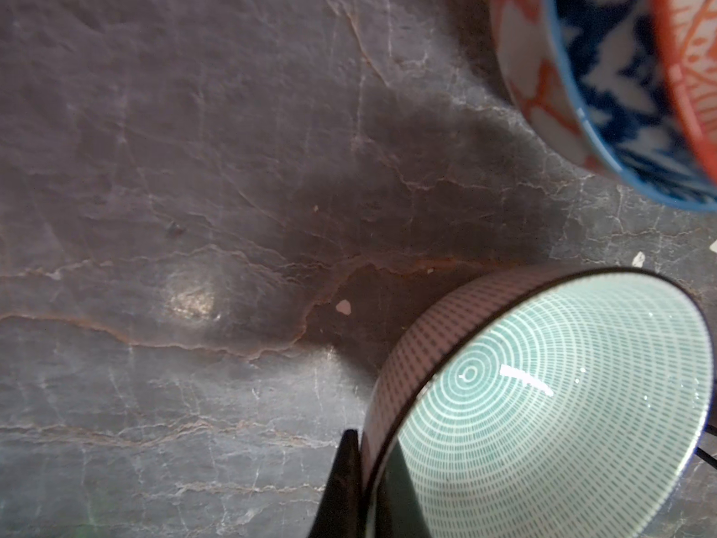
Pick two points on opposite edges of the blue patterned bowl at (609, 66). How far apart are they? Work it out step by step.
Physical size ≈ 1.6 cm
Edge pixels: (581, 127), (666, 91)
Size in pixels = √((666 − 581)² + (127 − 91)²) = 92 px
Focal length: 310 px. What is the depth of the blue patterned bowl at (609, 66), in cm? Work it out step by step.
Distance = focal length × physical size / size in pixels = 310 × 1.6 / 92 = 5.4 cm
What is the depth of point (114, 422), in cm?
11.8
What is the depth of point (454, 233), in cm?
12.6
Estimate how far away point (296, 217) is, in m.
0.112
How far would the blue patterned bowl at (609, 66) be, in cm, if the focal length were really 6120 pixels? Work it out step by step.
Distance = focal length × physical size / size in pixels = 6120 × 1.6 / 92 = 106.4 cm
